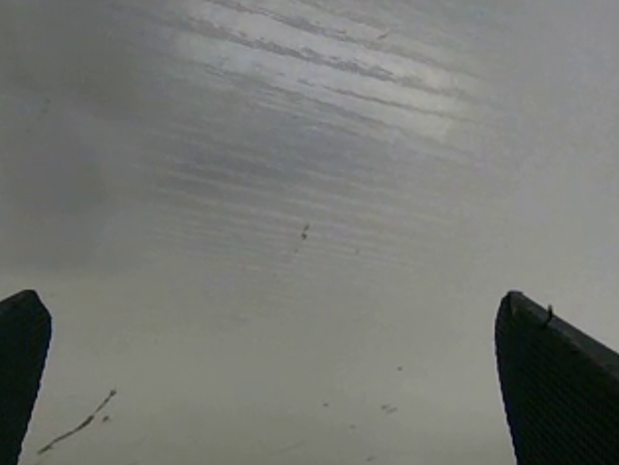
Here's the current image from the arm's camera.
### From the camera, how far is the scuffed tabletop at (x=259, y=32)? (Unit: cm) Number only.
17

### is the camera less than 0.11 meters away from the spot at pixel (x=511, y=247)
No.

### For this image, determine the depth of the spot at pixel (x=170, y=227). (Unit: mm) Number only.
208

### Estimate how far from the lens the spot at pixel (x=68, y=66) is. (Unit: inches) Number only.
6

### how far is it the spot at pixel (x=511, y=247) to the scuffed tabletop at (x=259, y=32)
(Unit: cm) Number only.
13

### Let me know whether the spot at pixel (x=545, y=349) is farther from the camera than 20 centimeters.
No.

